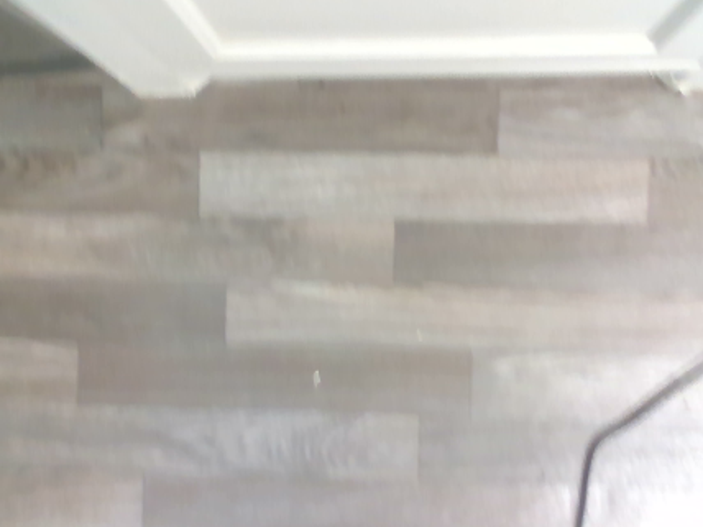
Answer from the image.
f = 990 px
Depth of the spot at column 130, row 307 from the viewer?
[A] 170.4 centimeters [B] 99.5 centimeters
B
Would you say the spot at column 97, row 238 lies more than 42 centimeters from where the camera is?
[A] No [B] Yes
B
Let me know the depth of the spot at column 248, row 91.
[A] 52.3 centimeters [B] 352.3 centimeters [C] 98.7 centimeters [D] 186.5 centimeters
C
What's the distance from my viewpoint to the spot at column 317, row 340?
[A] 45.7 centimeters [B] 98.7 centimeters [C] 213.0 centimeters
B
